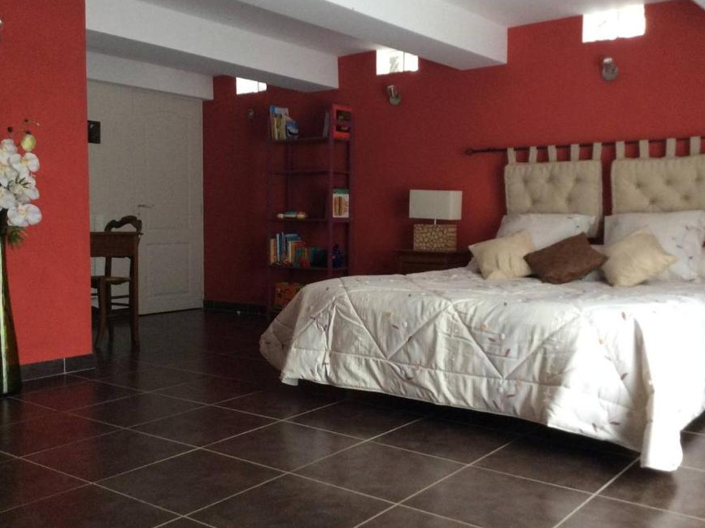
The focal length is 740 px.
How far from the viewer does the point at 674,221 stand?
4517 mm

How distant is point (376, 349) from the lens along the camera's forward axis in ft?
12.3

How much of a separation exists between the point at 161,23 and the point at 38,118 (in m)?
1.33

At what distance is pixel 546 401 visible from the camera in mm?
3096

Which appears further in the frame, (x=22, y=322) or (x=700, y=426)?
(x=22, y=322)

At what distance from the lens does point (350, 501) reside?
8.45ft

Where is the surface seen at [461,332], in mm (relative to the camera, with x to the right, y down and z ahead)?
(511, 322, 3448)

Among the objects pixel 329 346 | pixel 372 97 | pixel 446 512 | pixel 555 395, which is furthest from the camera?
pixel 372 97

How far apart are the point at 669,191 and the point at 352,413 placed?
2.65 m

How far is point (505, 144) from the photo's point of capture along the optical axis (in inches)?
225

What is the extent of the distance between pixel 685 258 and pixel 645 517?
228 centimetres

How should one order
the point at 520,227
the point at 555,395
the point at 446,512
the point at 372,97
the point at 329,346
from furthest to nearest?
the point at 372,97
the point at 520,227
the point at 329,346
the point at 555,395
the point at 446,512

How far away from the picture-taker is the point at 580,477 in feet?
9.27

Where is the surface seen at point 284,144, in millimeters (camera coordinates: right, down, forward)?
(-660, -1153, 7133)

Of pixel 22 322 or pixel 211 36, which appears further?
pixel 211 36

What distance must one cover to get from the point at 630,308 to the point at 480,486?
1.02 metres

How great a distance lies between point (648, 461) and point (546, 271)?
180 cm

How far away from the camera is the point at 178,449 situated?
3.15 metres

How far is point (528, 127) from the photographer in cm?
557

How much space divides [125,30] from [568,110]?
319 centimetres

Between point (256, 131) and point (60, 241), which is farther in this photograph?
point (256, 131)

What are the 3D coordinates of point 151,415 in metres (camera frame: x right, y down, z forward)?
(-1.00, 0.75, 3.70)

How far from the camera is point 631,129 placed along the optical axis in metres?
5.08
